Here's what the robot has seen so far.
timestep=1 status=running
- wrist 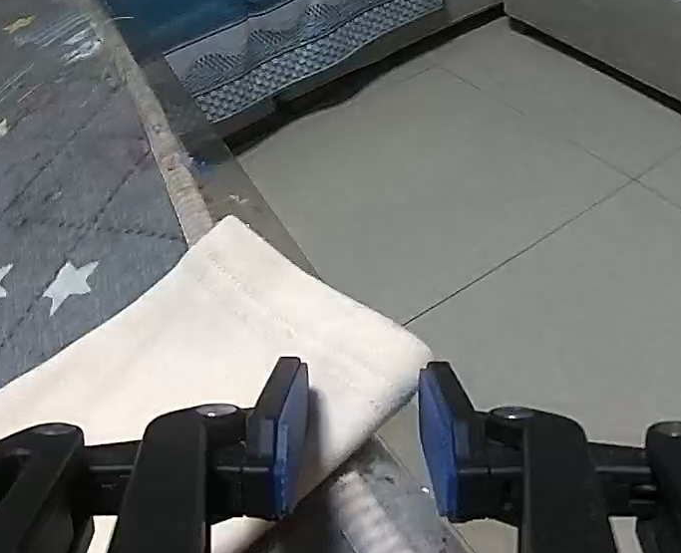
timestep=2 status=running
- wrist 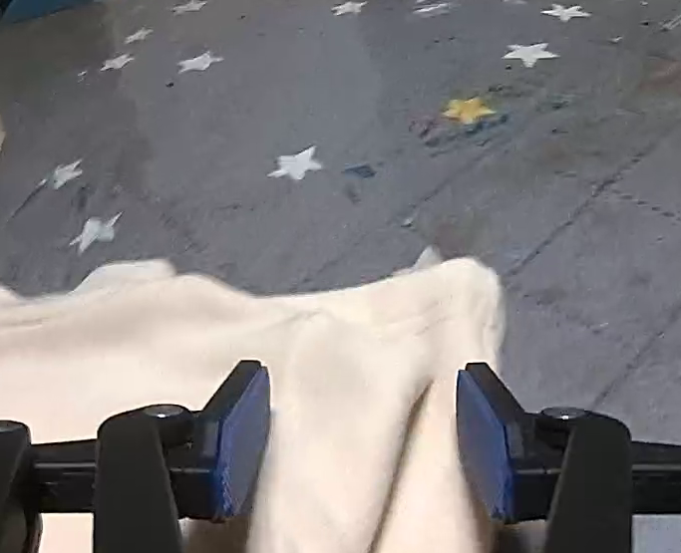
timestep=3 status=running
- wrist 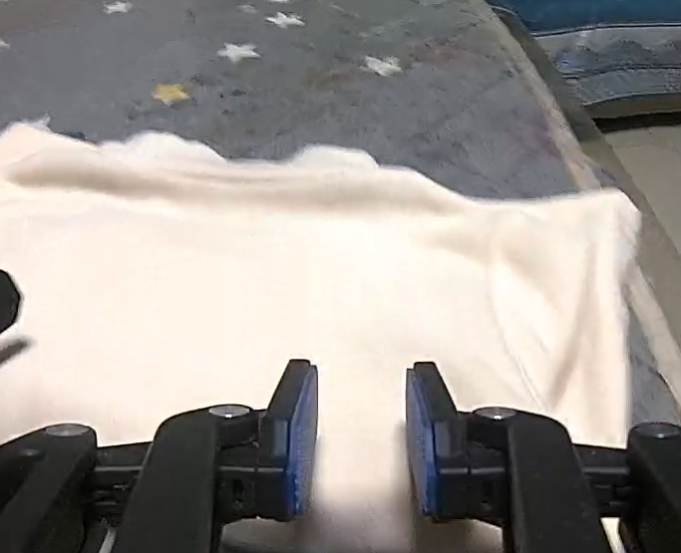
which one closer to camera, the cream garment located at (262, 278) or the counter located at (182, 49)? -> the cream garment
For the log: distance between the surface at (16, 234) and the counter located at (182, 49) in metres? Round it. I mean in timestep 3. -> 0.2 metres
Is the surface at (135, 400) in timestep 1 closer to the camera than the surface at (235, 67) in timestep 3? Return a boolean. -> true
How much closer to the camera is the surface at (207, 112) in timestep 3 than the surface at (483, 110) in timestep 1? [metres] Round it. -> 1.1 metres
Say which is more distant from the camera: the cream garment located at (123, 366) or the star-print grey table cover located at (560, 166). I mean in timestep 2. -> the star-print grey table cover
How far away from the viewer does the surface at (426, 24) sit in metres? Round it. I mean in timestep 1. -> 1.6 metres
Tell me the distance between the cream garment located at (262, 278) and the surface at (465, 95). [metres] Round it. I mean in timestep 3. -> 0.2 metres
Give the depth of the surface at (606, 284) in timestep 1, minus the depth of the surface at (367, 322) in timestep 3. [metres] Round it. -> 0.8 metres
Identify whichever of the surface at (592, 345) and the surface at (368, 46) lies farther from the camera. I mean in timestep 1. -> the surface at (368, 46)
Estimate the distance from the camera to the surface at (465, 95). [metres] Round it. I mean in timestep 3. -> 0.4 metres
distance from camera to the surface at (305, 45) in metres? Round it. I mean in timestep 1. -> 1.5 metres
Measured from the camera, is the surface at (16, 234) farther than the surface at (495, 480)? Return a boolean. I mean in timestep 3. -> true
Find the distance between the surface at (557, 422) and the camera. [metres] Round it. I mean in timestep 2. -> 0.1 metres
